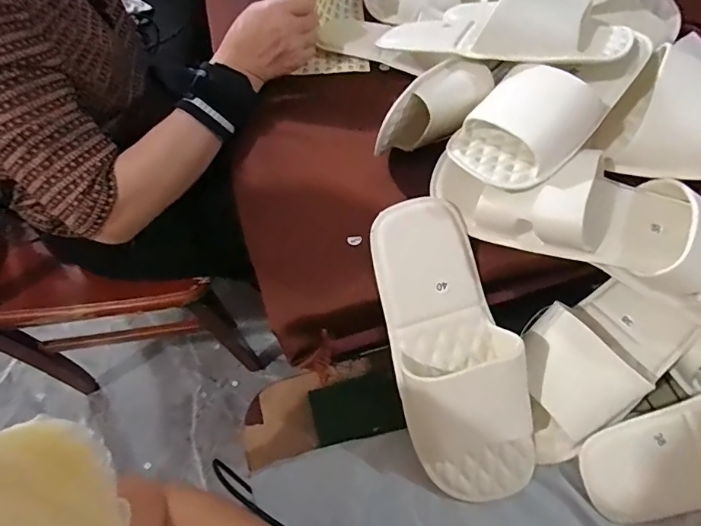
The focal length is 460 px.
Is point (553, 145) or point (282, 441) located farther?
point (282, 441)

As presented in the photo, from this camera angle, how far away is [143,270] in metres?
0.954

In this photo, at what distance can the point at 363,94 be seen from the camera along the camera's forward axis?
57.5 centimetres

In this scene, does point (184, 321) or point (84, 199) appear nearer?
point (84, 199)

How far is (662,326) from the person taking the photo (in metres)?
0.430

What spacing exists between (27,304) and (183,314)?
0.271 meters

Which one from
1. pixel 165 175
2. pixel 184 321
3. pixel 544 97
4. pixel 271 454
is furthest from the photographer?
pixel 184 321

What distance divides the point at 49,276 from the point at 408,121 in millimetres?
744

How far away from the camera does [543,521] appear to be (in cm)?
40.5

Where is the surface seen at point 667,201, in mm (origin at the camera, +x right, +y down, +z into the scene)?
(294, -57, 413)

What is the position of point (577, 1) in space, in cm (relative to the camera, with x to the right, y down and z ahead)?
(19.9, -22.9, 39.2)

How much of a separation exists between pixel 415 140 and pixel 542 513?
0.366 metres

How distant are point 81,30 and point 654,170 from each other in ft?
1.976

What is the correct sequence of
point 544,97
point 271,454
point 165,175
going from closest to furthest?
point 544,97 < point 271,454 < point 165,175

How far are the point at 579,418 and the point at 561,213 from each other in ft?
0.624

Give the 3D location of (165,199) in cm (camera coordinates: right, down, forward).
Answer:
(-20.2, -6.9, 51.8)

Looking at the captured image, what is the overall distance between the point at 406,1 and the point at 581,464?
563mm

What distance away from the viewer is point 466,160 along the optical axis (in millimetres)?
393

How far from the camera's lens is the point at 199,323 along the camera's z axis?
1.050 metres

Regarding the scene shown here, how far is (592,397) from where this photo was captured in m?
0.408

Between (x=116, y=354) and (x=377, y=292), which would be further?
(x=116, y=354)

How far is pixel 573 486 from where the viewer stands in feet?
1.374

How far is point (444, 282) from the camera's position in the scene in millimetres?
406
